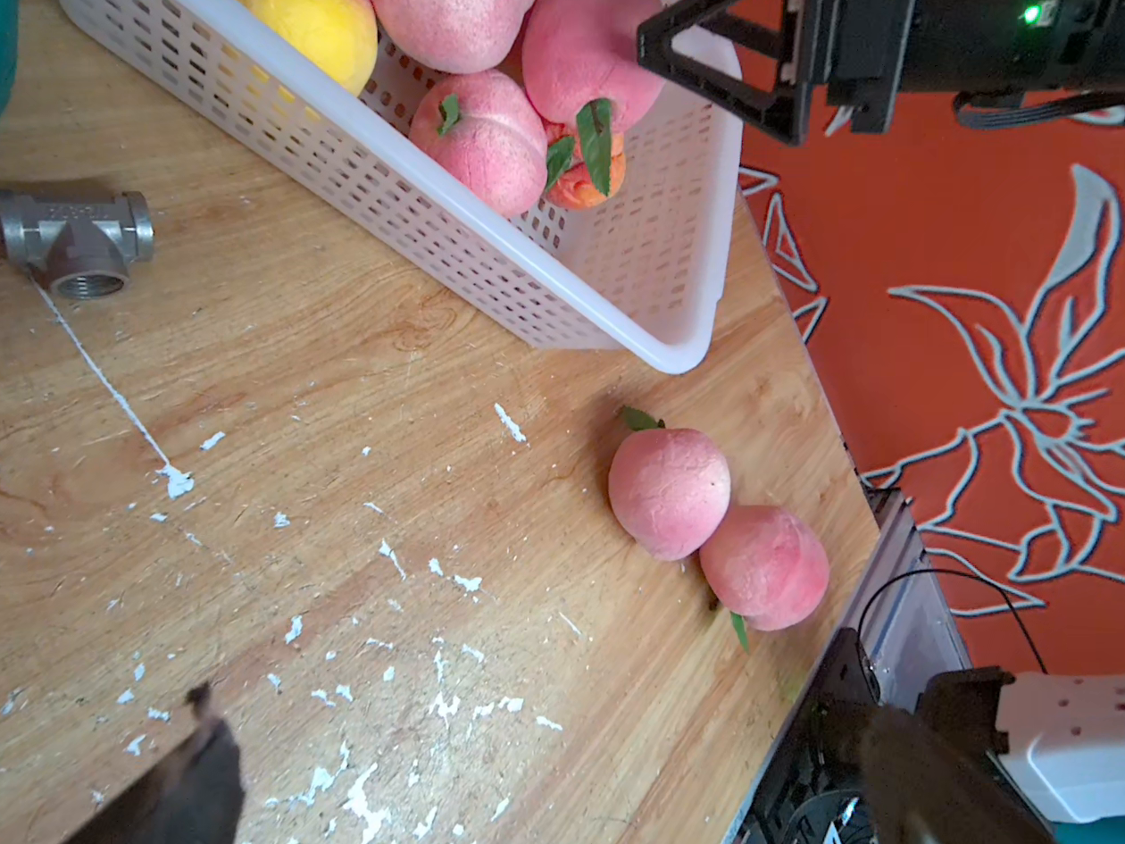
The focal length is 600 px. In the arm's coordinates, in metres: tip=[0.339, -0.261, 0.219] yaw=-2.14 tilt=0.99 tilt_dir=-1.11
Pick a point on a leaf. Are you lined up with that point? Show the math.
Leaf: pixel (598, 111)
Going straight down, the gripper lands at: (234, 676)
Error right in the image ≈ 0.109 m
Error up in the image ≈ 0.249 m
Image right, in the arm's axes = (cos(yaw), sin(yaw)) = (cos(-2.14), sin(-2.14)) = (-0.539, -0.842)
Image up, in the arm's axes = (-sin(yaw), cos(yaw)) = (0.842, -0.539)
Move = error right × image right + error up × image up = 0.109 × (-0.539, -0.842) + 0.249 × (0.842, -0.539) = (0.151, -0.226) m
New position = tip + move = (0.339, -0.261) + (0.151, -0.226) = (0.490, -0.487) m
Distance to move = √(0.151² + (-0.226)²) = 0.272 m
Lined up (within 0.02 m)? 0.272 ≥ 0.02, so no
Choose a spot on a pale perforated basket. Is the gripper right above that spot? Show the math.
Pale perforated basket: pixel (592, 301)
Going straight down, the gripper lands at: (234, 676)
Error right in the image ≈ 0.100 m
Error up in the image ≈ 0.145 m
Image right, in the arm's axes = (cos(yaw), sin(yaw)) = (cos(-2.14), sin(-2.14)) = (-0.539, -0.842)
Image up, in the arm's axes = (-sin(yaw), cos(yaw)) = (0.842, -0.539)
Move = error right × image right + error up × image up = 0.100 × (-0.539, -0.842) + 0.145 × (0.842, -0.539) = (0.068, -0.162) m
New position = tip + move = (0.339, -0.261) + (0.068, -0.162) = (0.407, -0.423) m
Distance to move = √(0.068² + (-0.162)²) = 0.176 m
Lined up (within 0.02 m)? 0.176 ≥ 0.02, so no
